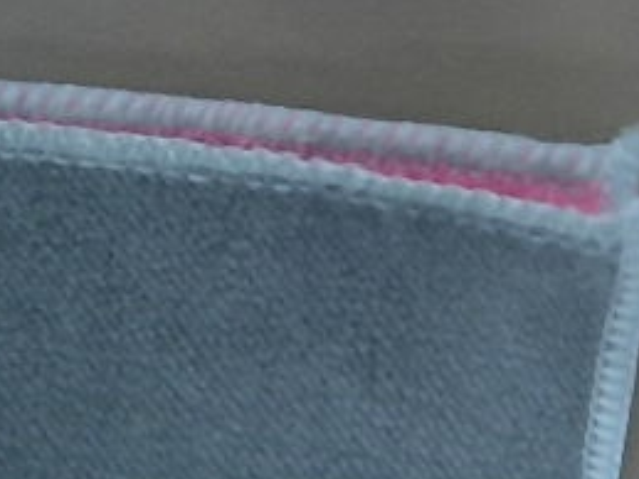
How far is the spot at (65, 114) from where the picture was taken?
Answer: Roughly 17 centimetres.
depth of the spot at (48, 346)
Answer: That's 18 centimetres.
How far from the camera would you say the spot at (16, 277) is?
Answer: Around 17 centimetres.
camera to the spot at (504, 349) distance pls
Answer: 17 centimetres.
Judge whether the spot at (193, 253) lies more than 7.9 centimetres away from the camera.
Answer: yes
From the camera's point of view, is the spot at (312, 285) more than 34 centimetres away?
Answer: no
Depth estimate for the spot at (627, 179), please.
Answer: Roughly 17 centimetres.
